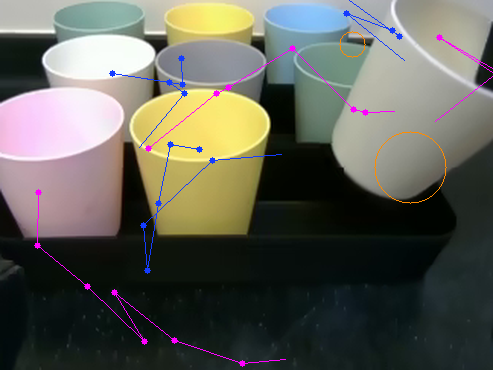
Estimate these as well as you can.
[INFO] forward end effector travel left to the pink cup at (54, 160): 12.4 cm
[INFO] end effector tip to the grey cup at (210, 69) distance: 28.1 cm
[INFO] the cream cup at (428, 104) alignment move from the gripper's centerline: 6.9 cm right, then 0.4 cm up
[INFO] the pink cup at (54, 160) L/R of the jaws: left
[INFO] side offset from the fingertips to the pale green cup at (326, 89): 4.2 cm right
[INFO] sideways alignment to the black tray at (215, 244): 2.0 cm left
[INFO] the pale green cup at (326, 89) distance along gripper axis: 22.9 cm
